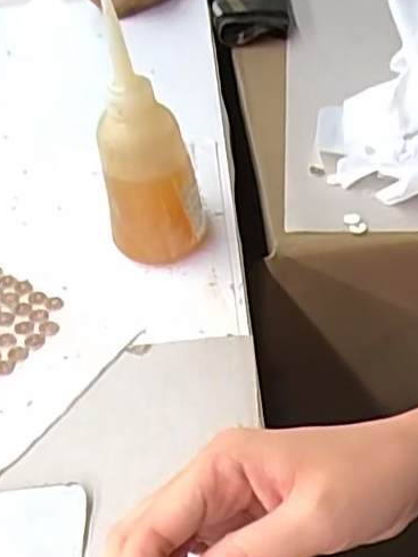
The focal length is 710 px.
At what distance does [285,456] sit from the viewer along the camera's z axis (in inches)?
10.17

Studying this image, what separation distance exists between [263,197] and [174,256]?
0.340ft

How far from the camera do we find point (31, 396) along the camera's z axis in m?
0.431

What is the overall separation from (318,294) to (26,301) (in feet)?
0.731

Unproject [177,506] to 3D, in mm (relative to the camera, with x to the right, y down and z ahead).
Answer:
(-12, 83, 250)

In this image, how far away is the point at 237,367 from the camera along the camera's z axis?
1.425ft

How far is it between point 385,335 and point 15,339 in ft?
1.011

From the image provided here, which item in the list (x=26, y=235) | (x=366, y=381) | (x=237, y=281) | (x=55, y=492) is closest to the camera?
(x=55, y=492)

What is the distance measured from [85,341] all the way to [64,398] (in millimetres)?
45

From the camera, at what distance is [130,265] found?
0.509 metres

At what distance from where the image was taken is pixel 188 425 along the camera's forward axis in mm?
406

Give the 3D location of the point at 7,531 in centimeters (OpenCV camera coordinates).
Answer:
(-10.4, 13.1, 36.3)

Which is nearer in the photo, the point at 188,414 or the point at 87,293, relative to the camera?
the point at 188,414

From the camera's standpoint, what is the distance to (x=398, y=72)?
0.646m

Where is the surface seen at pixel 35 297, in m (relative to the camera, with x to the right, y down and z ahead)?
(-0.114, 0.015, 0.490)

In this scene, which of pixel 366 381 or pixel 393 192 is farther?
pixel 366 381

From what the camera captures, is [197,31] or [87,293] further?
[197,31]

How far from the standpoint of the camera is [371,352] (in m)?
0.616

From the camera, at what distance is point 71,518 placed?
14.32 inches

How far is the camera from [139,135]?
0.455 metres

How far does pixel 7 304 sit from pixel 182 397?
0.145 meters

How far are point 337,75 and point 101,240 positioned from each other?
31.4 centimetres

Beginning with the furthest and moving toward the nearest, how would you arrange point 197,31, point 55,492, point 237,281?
point 197,31 > point 237,281 > point 55,492
